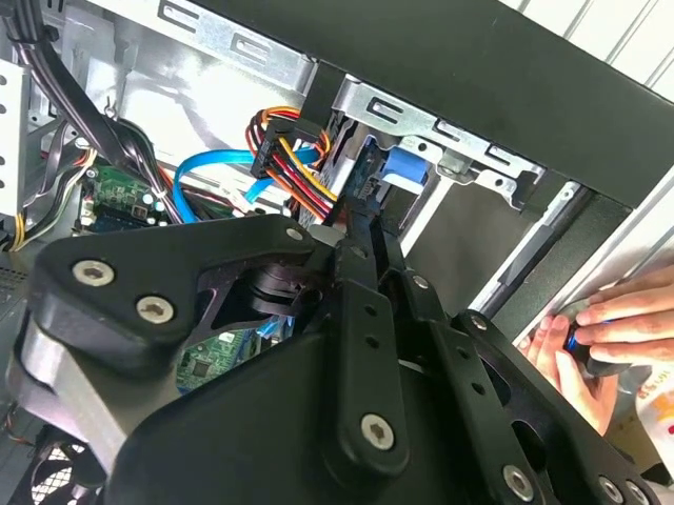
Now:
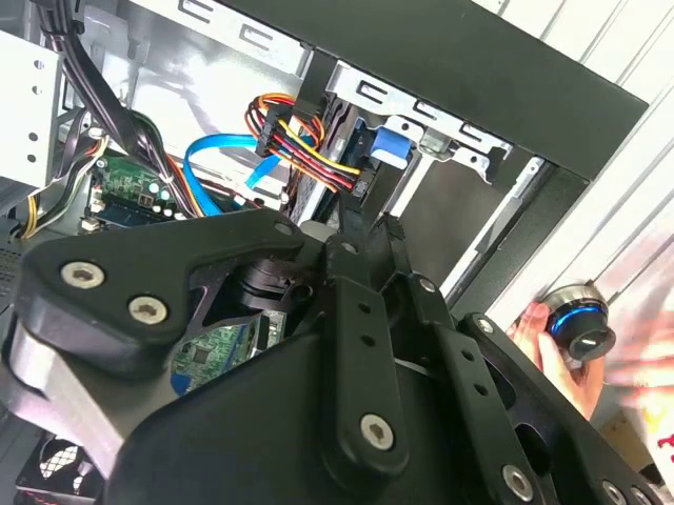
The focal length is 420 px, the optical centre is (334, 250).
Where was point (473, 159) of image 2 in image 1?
[498, 182]
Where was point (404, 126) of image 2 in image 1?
[421, 147]
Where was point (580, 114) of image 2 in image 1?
[626, 134]
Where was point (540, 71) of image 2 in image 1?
[582, 86]
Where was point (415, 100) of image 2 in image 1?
[435, 119]
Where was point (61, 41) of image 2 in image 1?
[31, 50]
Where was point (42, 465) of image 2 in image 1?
[34, 488]
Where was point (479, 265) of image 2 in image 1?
[503, 298]
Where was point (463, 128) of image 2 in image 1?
[490, 151]
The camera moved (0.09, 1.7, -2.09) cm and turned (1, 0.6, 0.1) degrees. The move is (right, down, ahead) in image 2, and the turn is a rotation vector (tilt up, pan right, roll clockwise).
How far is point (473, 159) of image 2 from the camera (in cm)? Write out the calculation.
In image 1: (498, 182)
Lens distortion: small
With the camera's turn undone = (498, 182) rotated by (-1, -0.6, -0.1) degrees = (492, 189)
Disparity in y = 189 - 159 = 30 px
Pixels from centre = 189 - 250 = -61 px
Depth = (focal length · move down - pixels from centre · move ahead) / disparity = (420 · 1.7 - (-61) · (-2.09)) / 30 = (714 - 127.49) / 30 = 586.51 / 30 = 19.6 cm
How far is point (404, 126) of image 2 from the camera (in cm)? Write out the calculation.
In image 1: (421, 147)
Lens distortion: small
With the camera's turn undone = (421, 147) rotated by (-1, -0.6, -0.1) degrees = (416, 155)
Disparity in y = 155 - 126 = 29 px
Pixels from centre = 155 - 250 = -95 px
Depth = (focal length · move down - pixels from centre · move ahead) / disparity = (420 · 1.7 - (-95) · (-2.09)) / 29 = (714 - 198.55) / 29 = 515.45 / 29 = 17.8 cm
